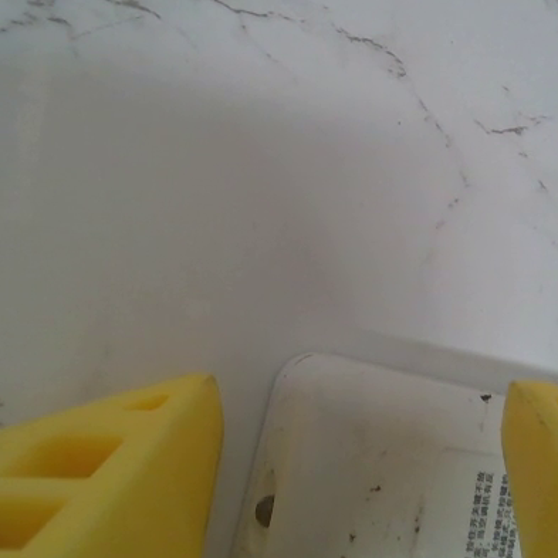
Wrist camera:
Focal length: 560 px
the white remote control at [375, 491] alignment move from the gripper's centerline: right: 0 cm, then down: 3 cm
